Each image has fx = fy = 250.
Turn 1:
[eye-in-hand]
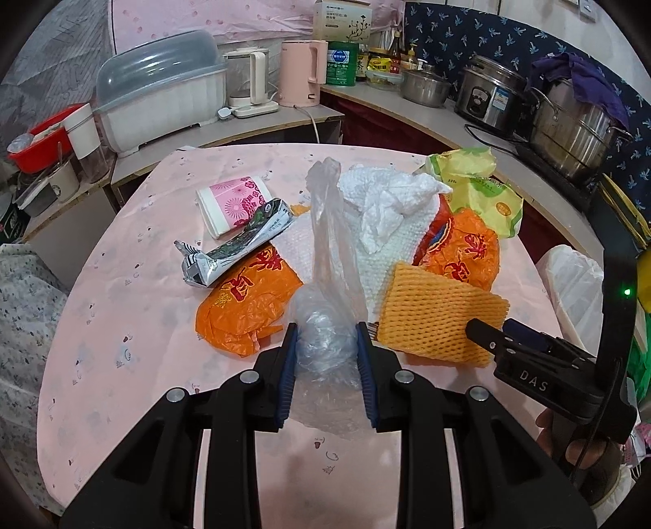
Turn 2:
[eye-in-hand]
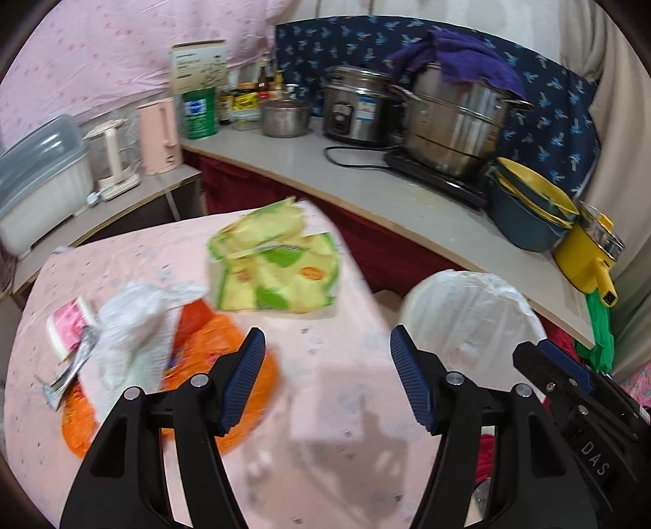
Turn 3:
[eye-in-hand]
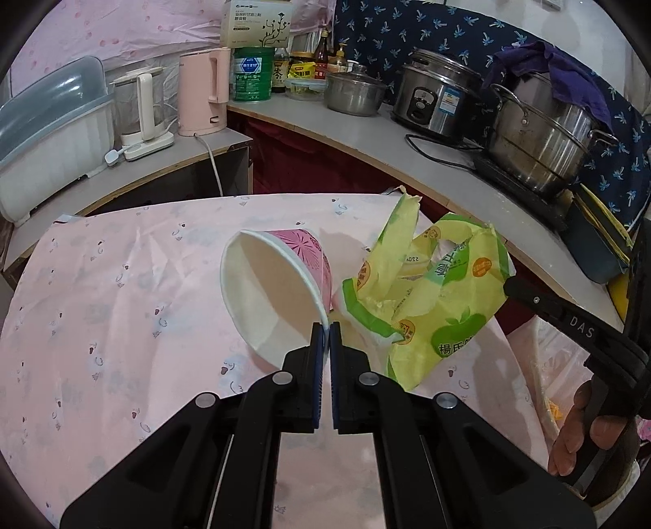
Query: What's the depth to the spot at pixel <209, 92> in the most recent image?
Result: about 18.7 inches
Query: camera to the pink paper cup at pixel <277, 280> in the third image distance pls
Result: about 6.0 inches
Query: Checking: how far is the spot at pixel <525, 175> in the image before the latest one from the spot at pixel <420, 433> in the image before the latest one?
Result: about 25.5 inches
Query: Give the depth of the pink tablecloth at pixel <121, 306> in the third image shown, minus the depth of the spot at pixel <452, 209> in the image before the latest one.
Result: -12.4 inches
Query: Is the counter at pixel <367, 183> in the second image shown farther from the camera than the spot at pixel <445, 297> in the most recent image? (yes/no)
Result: yes
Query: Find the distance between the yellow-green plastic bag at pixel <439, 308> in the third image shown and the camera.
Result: about 6.8 inches
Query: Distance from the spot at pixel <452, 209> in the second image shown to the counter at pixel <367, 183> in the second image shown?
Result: about 8.1 inches
